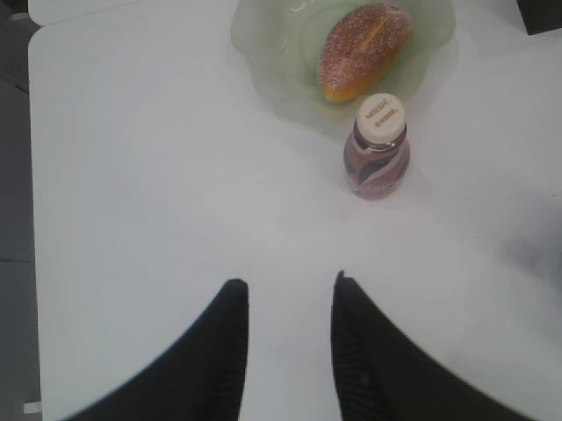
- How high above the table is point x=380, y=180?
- 7.7cm
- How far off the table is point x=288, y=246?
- 0.0cm
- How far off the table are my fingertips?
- 32.1cm
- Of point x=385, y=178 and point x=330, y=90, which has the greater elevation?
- Point x=385, y=178
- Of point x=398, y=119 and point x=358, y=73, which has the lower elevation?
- Point x=358, y=73
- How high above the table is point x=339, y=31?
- 5.8cm
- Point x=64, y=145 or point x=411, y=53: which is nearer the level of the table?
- Point x=64, y=145
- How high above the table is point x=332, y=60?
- 5.3cm
